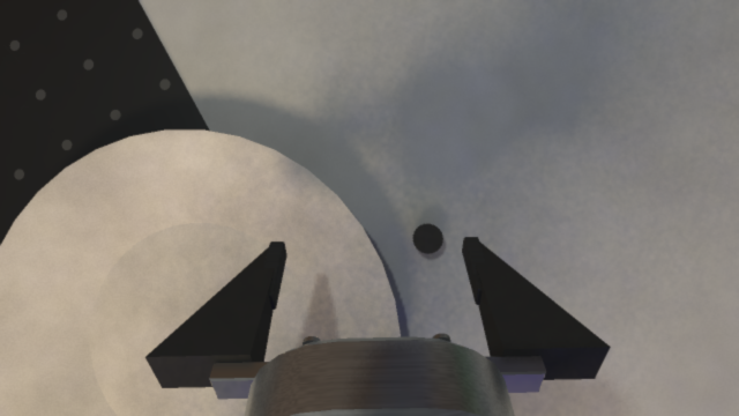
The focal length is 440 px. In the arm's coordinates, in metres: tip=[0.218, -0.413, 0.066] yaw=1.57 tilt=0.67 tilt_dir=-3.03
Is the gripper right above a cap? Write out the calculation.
Cap: pixel (427, 238)
Going straight down, the gripper lands at: (382, 239)
Offset right in the picture ≈ 0.023 m
Offset up in the picture ≈ 0.001 m
Picture right, in the arm's axes = (cos(yaw), sin(yaw)) = (cos(1.57), sin(1.57)) = (0.001, 1.000)
Picture up, in the arm's axes = (-sin(yaw), cos(yaw)) = (-1.000, 0.001)
Move = offset right * picture right + offset up * picture up = 0.023 * (0.001, 1.000) + 0.001 * (-1.000, 0.001) = (-0.001, 0.023) m
Target = tip + move = (0.218, -0.413) + (-0.001, 0.023) = (0.217, -0.390) m
Length of the move = sqrt((-0.001)^2 + 0.023^2) = 0.023 m
Lined up (within 0.02 m)? 0.023 >= 0.02, so no
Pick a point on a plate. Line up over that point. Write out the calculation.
Plate: pixel (163, 261)
Going straight down, the gripper lands at: (382, 239)
Offset right in the picture ≈ -0.119 m
Offset up in the picture ≈ -0.010 m
Picture right, in the arm's axes = (cos(yaw), sin(yaw)) = (cos(1.57), sin(1.57)) = (0.001, 1.000)
Picture up, in the arm's axes = (-sin(yaw), cos(yaw)) = (-1.000, 0.001)
Move = offset right * picture right + offset up * picture up = -0.119 * (0.001, 1.000) + (-0.010) * (-1.000, 0.001) = (0.010, -0.119) m
Target = tip + move = (0.218, -0.413) + (0.010, -0.119) = (0.228, -0.532) m
Length of the move = sqrt(0.010^2 + (-0.119)^2) = 0.119 m
Lined up already (within 0.02 m)? 0.119 >= 0.02, so no
